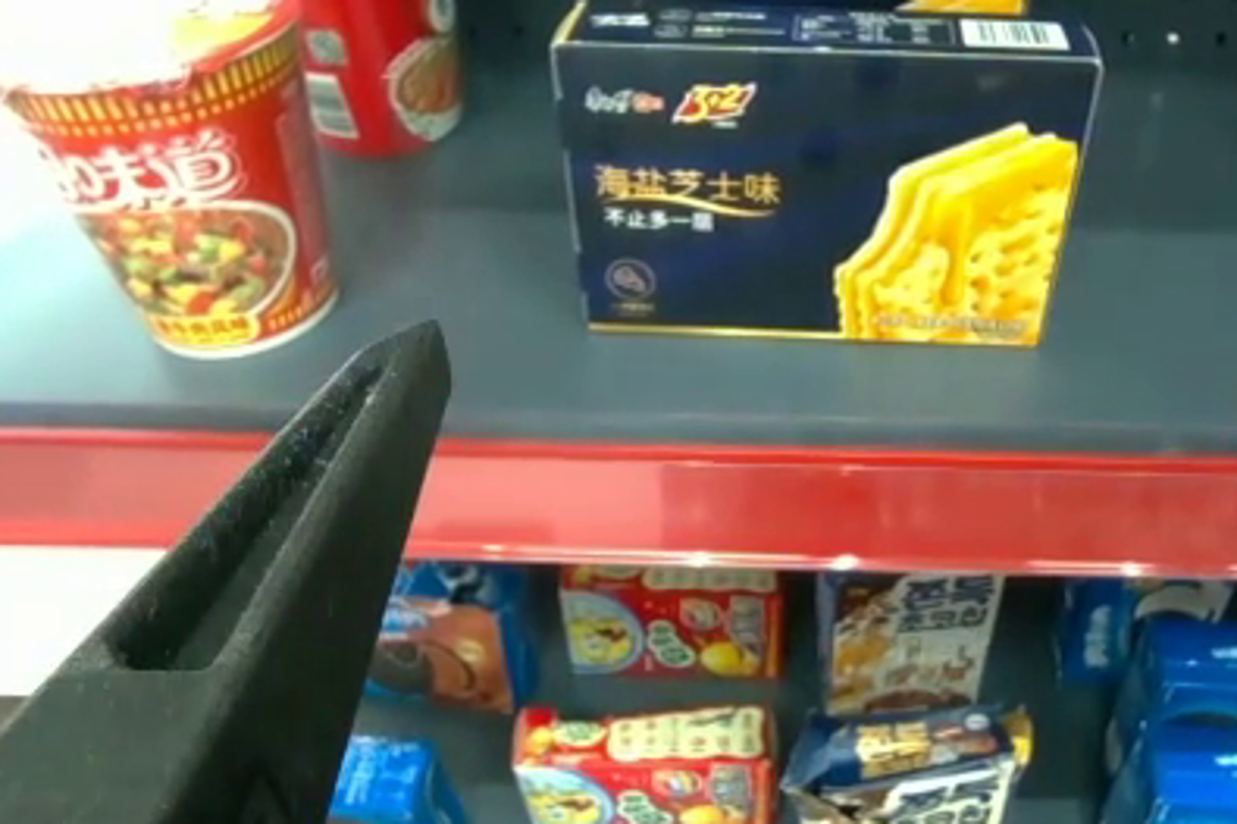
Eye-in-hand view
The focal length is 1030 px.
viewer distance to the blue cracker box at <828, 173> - 0.304m
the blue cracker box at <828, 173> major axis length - 0.153m
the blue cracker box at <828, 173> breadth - 0.101m
